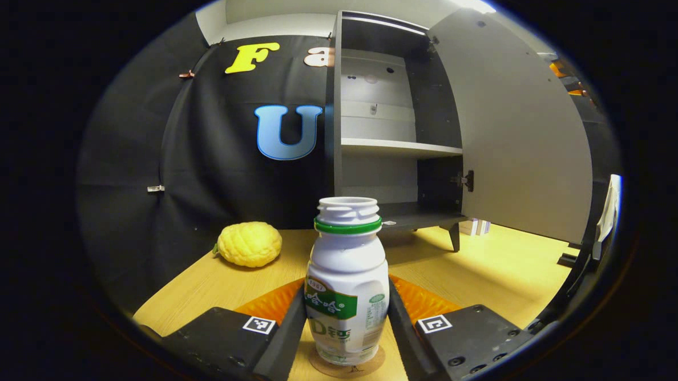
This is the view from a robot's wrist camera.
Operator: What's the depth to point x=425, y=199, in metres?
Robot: Around 0.616 m.
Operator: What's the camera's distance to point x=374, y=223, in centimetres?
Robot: Around 9.6 cm.
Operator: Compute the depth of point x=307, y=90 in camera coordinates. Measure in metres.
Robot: Around 0.772 m.
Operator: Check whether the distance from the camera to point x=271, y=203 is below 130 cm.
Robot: Yes.
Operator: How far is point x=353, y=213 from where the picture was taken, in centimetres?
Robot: Around 9.4 cm.
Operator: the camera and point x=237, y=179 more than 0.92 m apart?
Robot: No.
